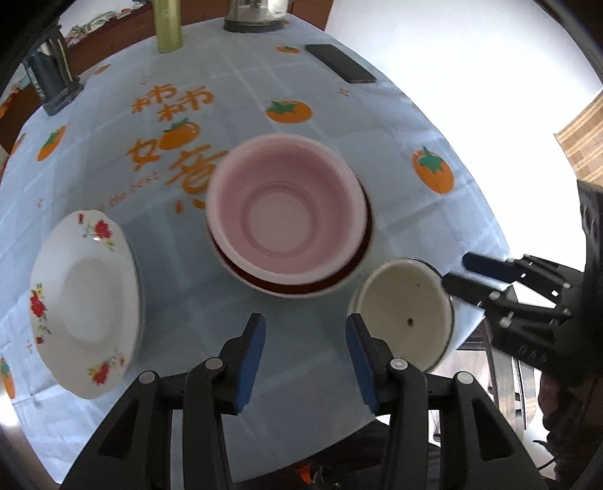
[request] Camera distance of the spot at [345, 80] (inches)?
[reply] 12.4
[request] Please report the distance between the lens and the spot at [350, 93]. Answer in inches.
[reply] 12.0
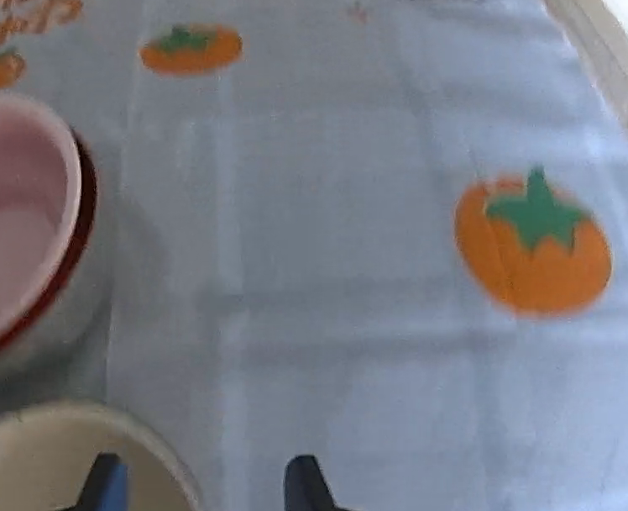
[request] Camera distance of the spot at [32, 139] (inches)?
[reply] 7.5
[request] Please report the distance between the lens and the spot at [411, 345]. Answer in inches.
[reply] 8.3
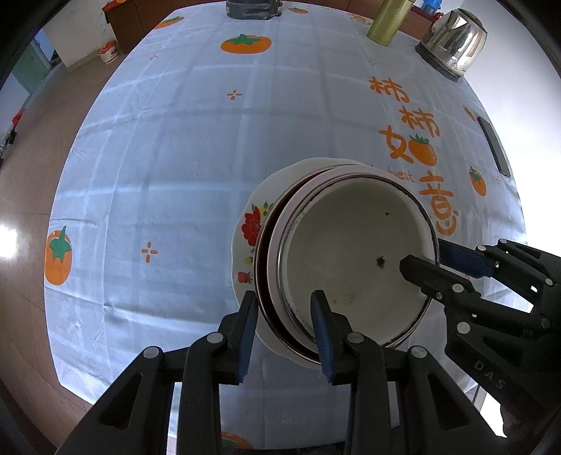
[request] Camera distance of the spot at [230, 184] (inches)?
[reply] 8.2
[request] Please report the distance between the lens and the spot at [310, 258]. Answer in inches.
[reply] 6.0
